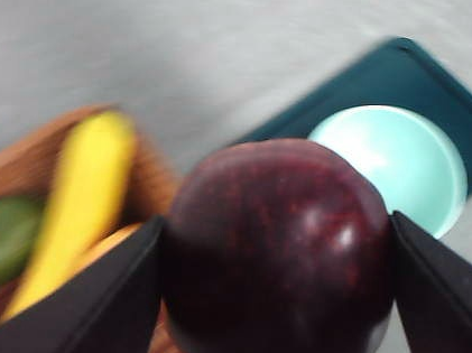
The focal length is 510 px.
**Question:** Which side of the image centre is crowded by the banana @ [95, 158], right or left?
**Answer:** left

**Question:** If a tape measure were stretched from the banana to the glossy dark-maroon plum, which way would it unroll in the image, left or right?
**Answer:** right

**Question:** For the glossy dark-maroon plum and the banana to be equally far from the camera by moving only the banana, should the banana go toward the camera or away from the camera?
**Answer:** toward the camera

